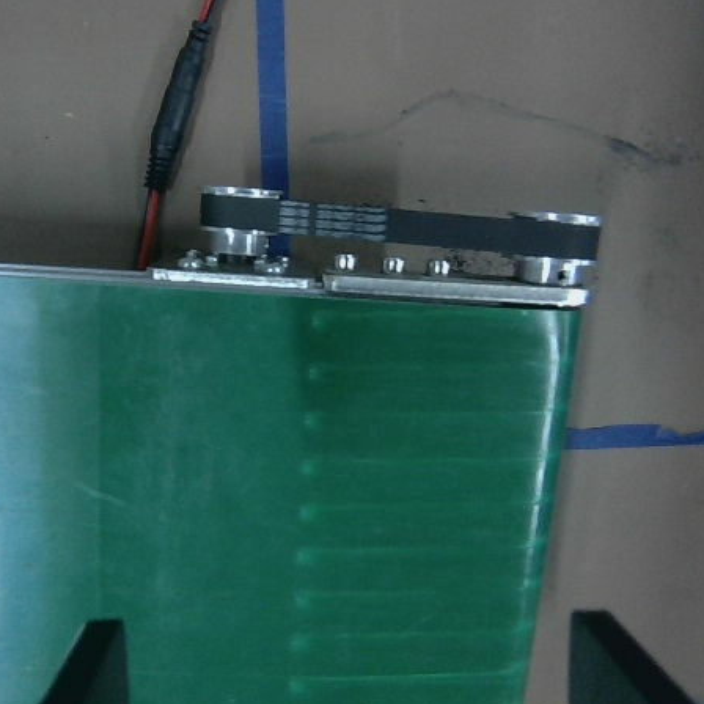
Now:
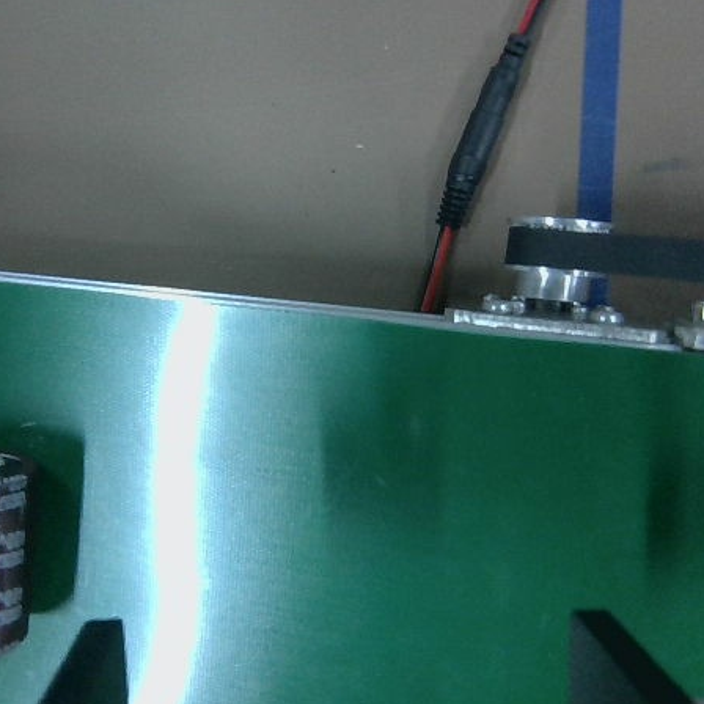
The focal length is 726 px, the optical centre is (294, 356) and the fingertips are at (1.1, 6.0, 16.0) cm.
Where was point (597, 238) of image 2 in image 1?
[269, 203]
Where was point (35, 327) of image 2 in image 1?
out of view
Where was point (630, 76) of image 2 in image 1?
[295, 62]
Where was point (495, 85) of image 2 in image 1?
[184, 66]
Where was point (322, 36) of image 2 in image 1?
[26, 11]
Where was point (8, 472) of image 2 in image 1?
out of view
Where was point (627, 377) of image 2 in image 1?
[287, 317]
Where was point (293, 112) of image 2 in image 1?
[3, 82]
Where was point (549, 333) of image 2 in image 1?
[227, 285]
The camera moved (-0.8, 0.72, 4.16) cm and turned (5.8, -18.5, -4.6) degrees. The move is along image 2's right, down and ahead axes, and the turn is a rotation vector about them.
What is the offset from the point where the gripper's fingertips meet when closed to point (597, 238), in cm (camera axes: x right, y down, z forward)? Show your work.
Same point in image 1: (269, 203)
Lens distortion: small
Without the rotation = (269, 203) rotated by (-5.8, 18.5, 4.6) degrees = (518, 282)
Shift in x = 518 − 597 = -79 px
Pixels from centre = 518 − 294 = 224 px
Depth = (focal length × move right − pixels from centre × move ahead) ÷ shift = (726 × (-0.8) − 224 × 4.16) ÷ (-79) = (-580.8 − 931.84) ÷ (-79) = -1512.64 ÷ (-79) = 19.1 cm
Right of the camera = (x − centre x) × depth ÷ focal length = (597 − 294) × 19.1 ÷ 726 = 8.0 cm
Down from the camera = (y − centre y) × depth ÷ focal length = (238 − 356) × 19.1 ÷ 726 = -3.1 cm
From the fingertips = (right, down, depth) − fingertips = (8.0, -3.1, 19.1) − (1.1, 6.0, 16.0) = (6.9, -9.1, 3.1) cm
Between the fingers? no
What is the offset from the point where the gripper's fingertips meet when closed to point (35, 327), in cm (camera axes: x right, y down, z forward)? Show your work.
Same point in image 1: out of view, so can't triangulate
Depth by eye ≈ 20.7 cm
Right of the camera = (x − centre x) × depth ÷ focal length = (35 − 294) × 20.7 ÷ 726 = -7.4 cm
Down from the camera = (y − centre y) × depth ÷ focal length = (327 − 356) × 20.7 ÷ 726 = -0.8 cm
From the fingertips = (right, down, depth) − fingertips = (-7.4, -0.8, 20.7) − (1.1, 6.0, 16.0) = (-8.5, -6.8, 4.7) cm
Between the fingers? no
